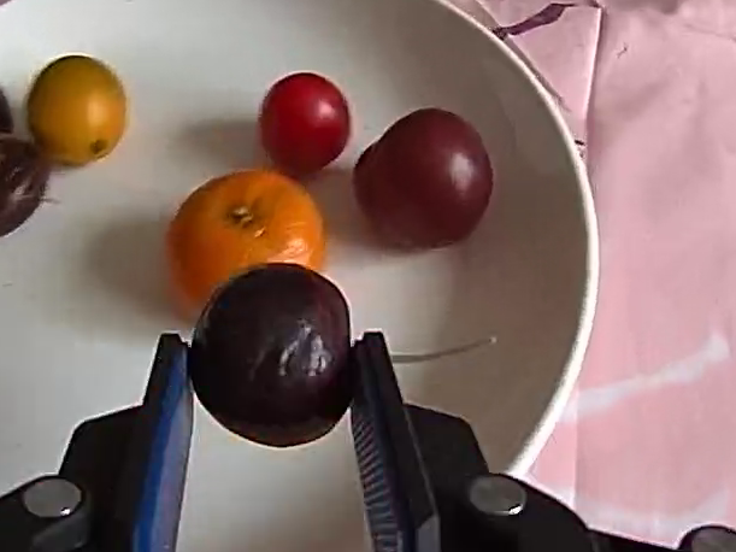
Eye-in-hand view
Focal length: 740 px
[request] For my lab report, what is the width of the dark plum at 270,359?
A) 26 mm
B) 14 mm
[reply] A
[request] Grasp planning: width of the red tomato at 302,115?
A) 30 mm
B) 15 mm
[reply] A
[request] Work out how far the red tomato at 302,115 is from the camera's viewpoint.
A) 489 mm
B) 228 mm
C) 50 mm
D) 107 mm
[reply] B
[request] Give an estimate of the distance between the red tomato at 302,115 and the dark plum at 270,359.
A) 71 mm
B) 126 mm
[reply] B
